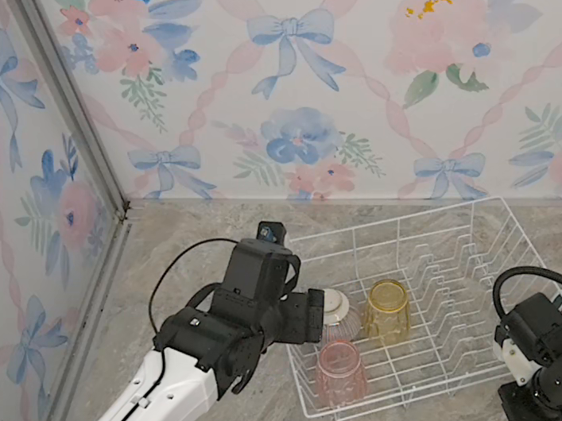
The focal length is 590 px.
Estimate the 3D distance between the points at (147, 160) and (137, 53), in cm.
23.4
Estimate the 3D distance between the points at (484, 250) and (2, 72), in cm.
84.9
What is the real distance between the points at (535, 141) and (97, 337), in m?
0.886
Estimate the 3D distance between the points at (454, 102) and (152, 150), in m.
0.595
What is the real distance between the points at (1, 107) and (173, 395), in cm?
64.3
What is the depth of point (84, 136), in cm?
109.6
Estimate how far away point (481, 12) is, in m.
0.953
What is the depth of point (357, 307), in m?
1.004
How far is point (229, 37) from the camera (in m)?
0.983
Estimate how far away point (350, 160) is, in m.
1.191
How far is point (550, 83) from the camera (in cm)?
105.6
